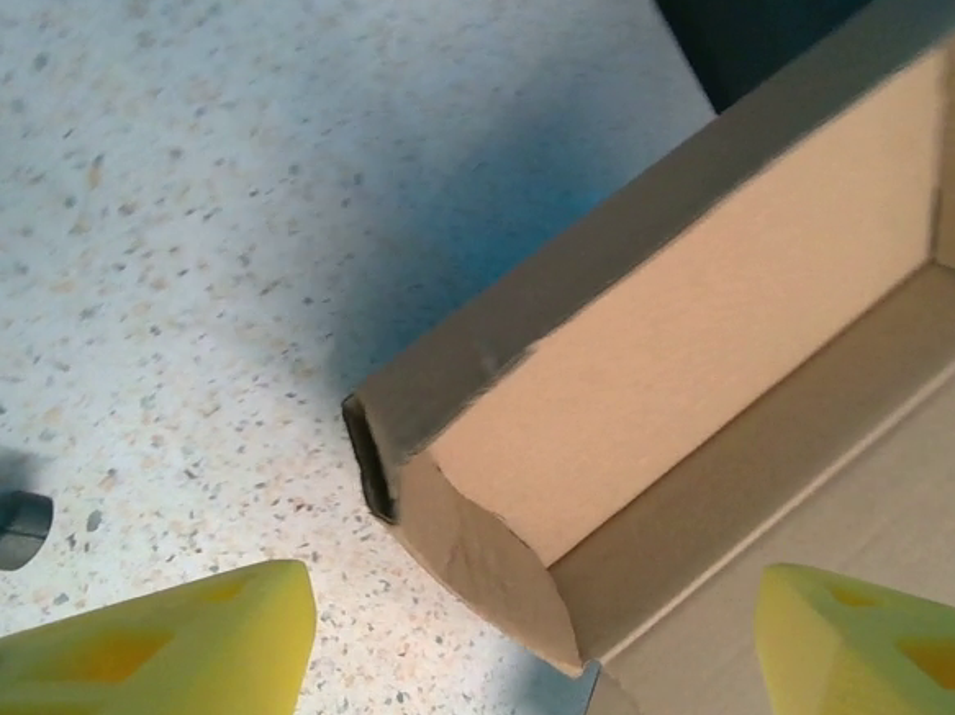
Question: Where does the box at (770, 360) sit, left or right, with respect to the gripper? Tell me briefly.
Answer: Hmm, right.

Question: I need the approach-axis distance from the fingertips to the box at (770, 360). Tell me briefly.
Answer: Roughly 21.0cm ahead of the tips.

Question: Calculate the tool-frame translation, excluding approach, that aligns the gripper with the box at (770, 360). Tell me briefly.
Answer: It's 11.5cm right and 6.8cm down in the gripper's frame.

